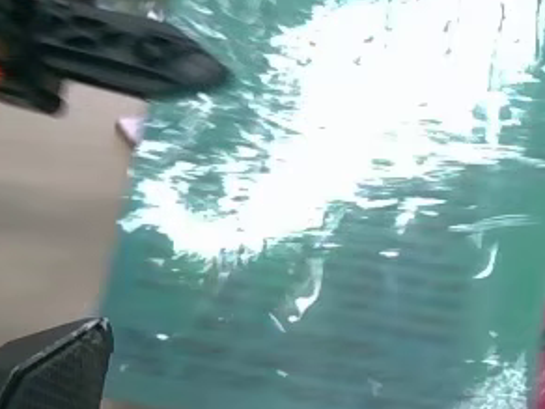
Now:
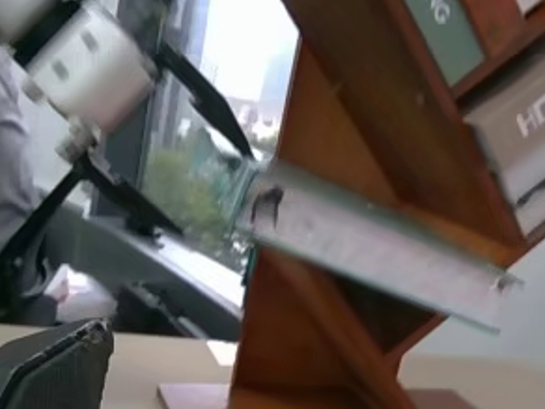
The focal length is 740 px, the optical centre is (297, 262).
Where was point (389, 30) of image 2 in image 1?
out of view
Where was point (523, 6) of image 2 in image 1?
out of view
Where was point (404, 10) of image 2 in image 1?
out of view
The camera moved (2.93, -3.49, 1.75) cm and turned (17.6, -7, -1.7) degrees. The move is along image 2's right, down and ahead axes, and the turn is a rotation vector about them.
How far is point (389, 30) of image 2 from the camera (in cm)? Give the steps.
In image 1: out of view, so can't triangulate
Depth ≈ 40.6 cm
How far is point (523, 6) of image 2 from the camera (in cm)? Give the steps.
In image 1: out of view, so can't triangulate
Depth ≈ 41.4 cm
